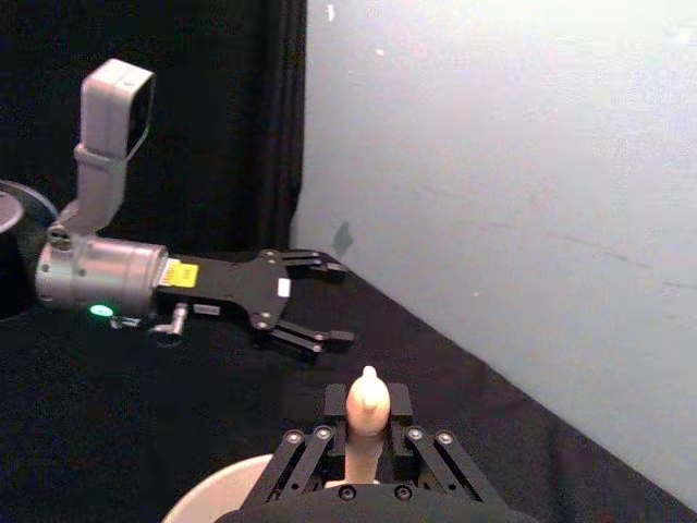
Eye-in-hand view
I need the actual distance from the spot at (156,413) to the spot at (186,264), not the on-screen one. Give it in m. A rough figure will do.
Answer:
0.15m
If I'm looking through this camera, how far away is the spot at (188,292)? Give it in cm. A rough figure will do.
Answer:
31cm
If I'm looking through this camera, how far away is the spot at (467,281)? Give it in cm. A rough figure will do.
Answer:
55cm
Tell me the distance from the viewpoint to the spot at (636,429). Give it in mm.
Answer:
384mm
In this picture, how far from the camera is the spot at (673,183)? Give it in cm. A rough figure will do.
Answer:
35cm
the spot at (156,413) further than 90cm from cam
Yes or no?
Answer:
no
